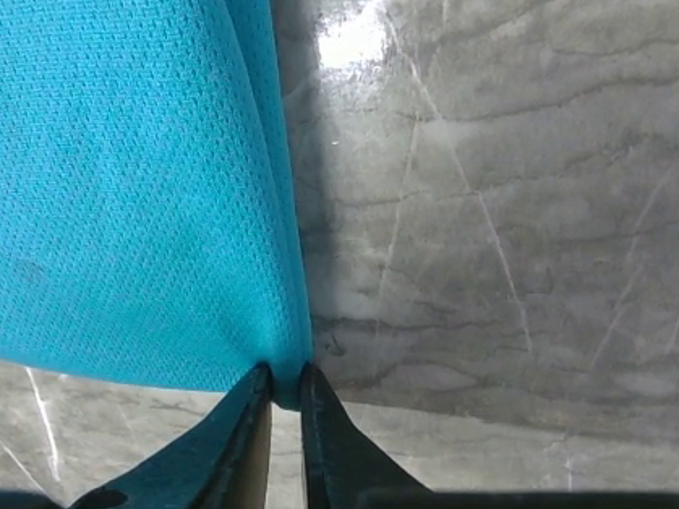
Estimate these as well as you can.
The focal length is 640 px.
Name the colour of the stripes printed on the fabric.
No stripes; it's plain blue.
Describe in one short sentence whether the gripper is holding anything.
The gripper is pinching a corner of the blue fabric between its dark fingertips.
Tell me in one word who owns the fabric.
Unknown
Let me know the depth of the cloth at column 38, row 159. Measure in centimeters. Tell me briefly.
The estimated depth of the cloth at column 38, row 159 from the camera is 11.7 centimetres.
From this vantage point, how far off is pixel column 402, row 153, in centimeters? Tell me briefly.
The distance between the lens and pixel column 402, row 153 is 10.6 centimetres.
